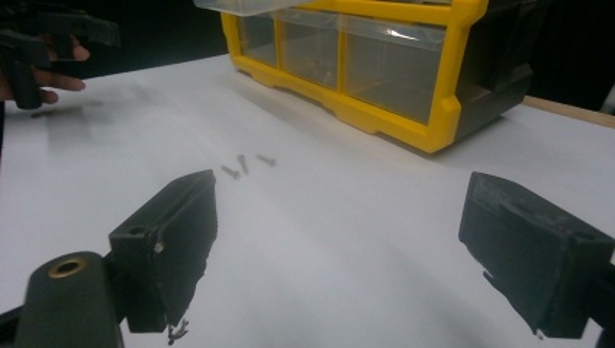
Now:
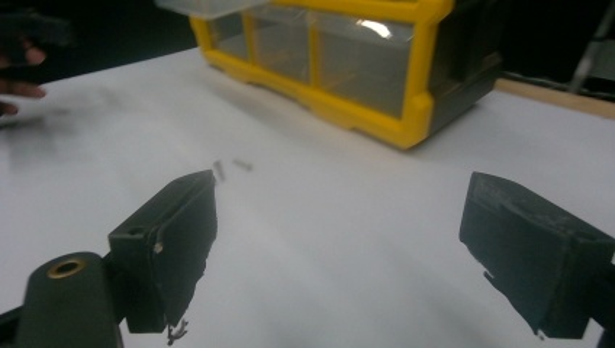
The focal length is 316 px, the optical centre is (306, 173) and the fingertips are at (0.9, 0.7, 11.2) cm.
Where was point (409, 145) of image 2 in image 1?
[434, 150]
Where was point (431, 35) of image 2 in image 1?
[463, 38]
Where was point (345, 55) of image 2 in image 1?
[373, 60]
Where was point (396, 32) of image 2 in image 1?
[427, 35]
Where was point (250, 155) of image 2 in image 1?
[273, 152]
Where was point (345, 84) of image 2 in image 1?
[372, 90]
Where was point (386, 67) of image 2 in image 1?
[412, 76]
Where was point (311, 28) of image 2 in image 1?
[341, 30]
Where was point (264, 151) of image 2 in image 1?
[287, 149]
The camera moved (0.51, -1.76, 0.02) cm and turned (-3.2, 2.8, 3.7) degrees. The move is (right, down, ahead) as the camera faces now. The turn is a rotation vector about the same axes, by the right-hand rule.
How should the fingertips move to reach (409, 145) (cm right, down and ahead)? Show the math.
Same point in image 1: (434, 150)
Lens distortion: small
Without the rotation = (434, 150) rotated by (3.2, -2.8, -3.7) degrees = (415, 125)
Parallax in y = 125 - 145 = -20 px
Pixels from centre = 125 - 173 = -48 px
Depth = (focal length * move down - pixels from centre * move ahead) / parallax = (316 * (-1.76) - (-48) * 0.02) / (-20) = (-556.16 - (-0.96)) / (-20) = -555.2 / (-20) = 27.8 cm
Right of the camera = (x - centre x) * depth / focal length = (409 - 306) * 27.8 / 316 = 9.1 cm
Down from the camera = (y - centre y) * depth / focal length = (145 - 173) * 27.8 / 316 = -2.5 cm
Offset = (right, down, depth) - fingertips = (9.1, -2.5, 27.8) - (0.9, 0.7, 11.2) = (8.2, -3.2, 16.6) cm
Is that point where the fingertips would close? no
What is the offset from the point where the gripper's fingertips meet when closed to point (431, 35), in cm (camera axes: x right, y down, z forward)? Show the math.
Same point in image 1: (463, 38)
Lens distortion: small
Without the rotation = (463, 38) rotated by (3.2, -2.8, -3.7) degrees = (438, 10)
Parallax in y = 10 - 35 = -25 px
Pixels from centre = 10 - 173 = -163 px
Depth = (focal length * move down - pixels from centre * move ahead) / parallax = (316 * (-1.76) - (-163) * 0.02) / (-25) = (-556.16 - (-3.26)) / (-25) = -552.9 / (-25) = 22.1 cm
Right of the camera = (x - centre x) * depth / focal length = (431 - 306) * 22.1 / 316 = 8.7 cm
Down from the camera = (y - centre y) * depth / focal length = (35 - 173) * 22.1 / 316 = -9.7 cm
Offset = (right, down, depth) - fingertips = (8.7, -9.7, 22.1) - (0.9, 0.7, 11.2) = (7.8, -10.4, 10.9) cm
Is that point where the fingertips would close? no
